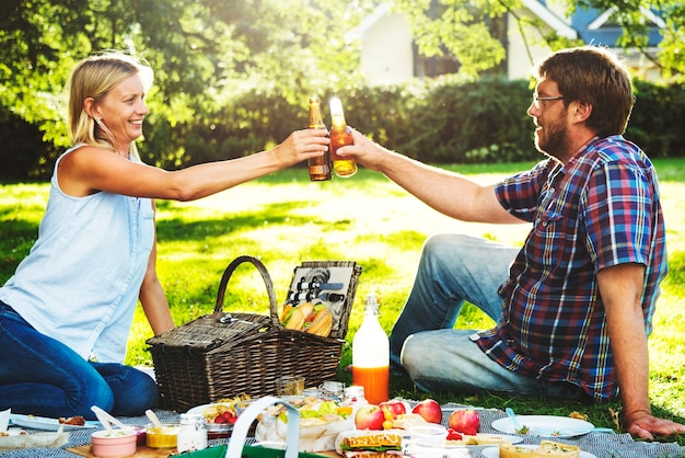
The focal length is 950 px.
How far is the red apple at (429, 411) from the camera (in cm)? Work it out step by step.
Endpoints: (412, 412), (442, 412)
Physical size ≈ 11.9 cm
Size in pixels = 442 − 412 = 30 px
Depth = focal length × physical size / size in pixels = 950 × 11.9 / 30 = 376.8 cm
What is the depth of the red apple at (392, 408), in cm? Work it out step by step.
Endpoints: (383, 414), (405, 404)
Physical size ≈ 9.3 cm
Size in pixels = √((405 − 383)² + (414 − 404)²) = 24 px
Depth = focal length × physical size / size in pixels = 950 × 9.3 / 24 = 368.1 cm
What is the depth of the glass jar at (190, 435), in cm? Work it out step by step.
Endpoints: (191, 414), (191, 451)
Physical size ≈ 13.7 cm
Size in pixels = 451 − 414 = 37 px
Depth = focal length × physical size / size in pixels = 950 × 13.7 / 37 = 351.8 cm
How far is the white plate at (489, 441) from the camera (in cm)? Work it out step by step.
Endpoints: (446, 440), (523, 439)
Physical size ≈ 29.2 cm
Size in pixels = √((523 − 446)² + (440 − 439)²) = 77 px
Depth = focal length × physical size / size in pixels = 950 × 29.2 / 77 = 360.3 cm
